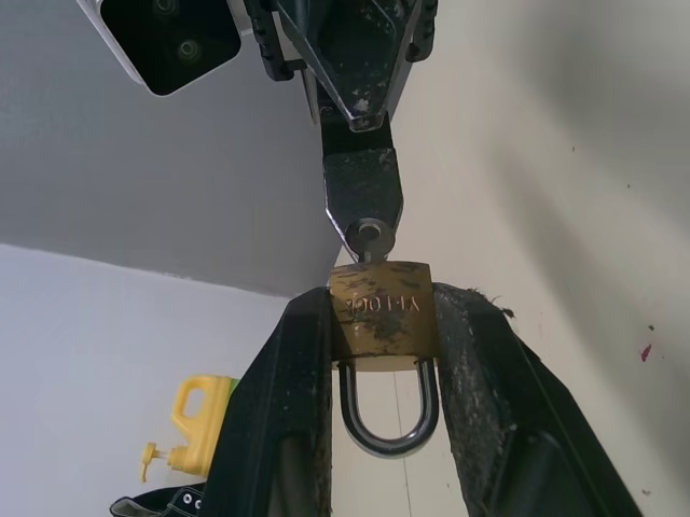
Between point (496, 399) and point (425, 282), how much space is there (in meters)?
0.04

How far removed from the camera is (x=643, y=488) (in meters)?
0.14

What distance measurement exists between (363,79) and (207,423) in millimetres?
555

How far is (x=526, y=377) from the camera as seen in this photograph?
0.211ft

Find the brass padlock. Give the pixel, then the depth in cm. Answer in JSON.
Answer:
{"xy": [381, 308], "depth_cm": 9.1}

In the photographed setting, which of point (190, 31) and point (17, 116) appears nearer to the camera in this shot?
point (190, 31)

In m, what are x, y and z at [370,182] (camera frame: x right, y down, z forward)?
(0.007, -0.021, 0.115)

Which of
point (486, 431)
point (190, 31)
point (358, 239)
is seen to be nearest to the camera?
point (486, 431)

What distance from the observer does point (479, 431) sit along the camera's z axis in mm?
67

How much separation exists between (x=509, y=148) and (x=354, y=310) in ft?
0.73

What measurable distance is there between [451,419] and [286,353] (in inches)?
1.42

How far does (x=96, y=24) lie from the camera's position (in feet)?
0.41

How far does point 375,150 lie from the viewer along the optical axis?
4.68 inches

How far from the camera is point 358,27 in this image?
80mm

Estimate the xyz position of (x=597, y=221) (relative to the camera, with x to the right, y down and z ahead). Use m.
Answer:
(0.113, -0.018, 0.189)

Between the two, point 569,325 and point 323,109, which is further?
point 569,325

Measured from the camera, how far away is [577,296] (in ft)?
0.63

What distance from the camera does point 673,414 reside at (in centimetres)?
14.0
